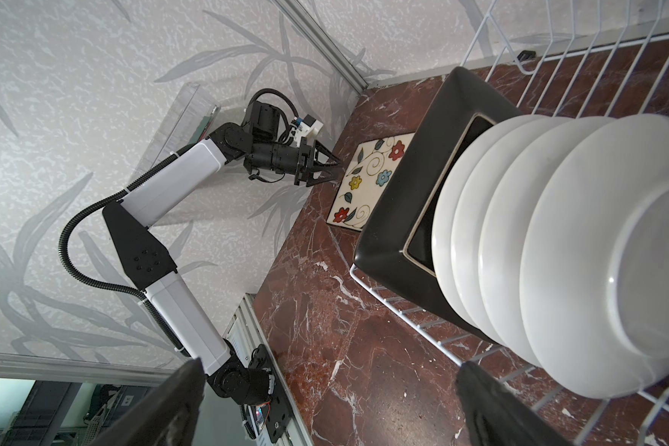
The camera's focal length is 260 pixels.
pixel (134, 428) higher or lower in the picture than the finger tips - Lower.
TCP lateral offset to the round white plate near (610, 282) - Right 7.1 inches.
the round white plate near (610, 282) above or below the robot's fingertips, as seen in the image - Above.
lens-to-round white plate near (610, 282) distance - 6.3 inches.
